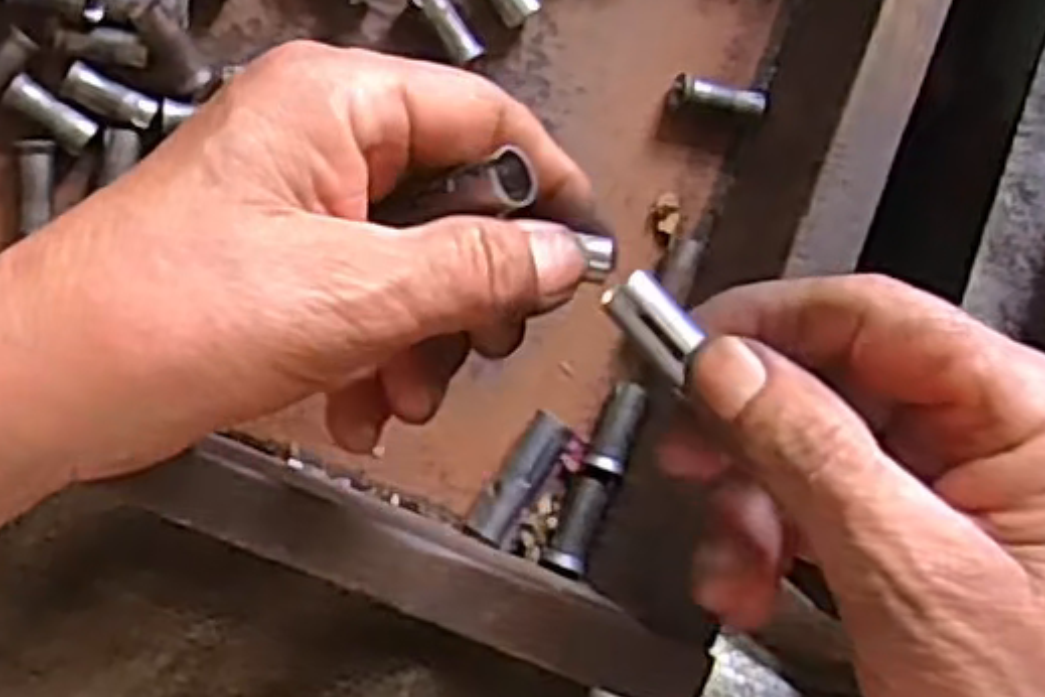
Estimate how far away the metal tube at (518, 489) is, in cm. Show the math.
Edges: (557, 418), (481, 541)
True span ≈ 3.9 cm
Apparent span = √((557 − 481)² + (541 − 418)²) = 145 px
Focal length ≈ 1230 px
Distance = focal length × true span ÷ apparent span = 1230 × 3.9 ÷ 145 = 33.1 cm
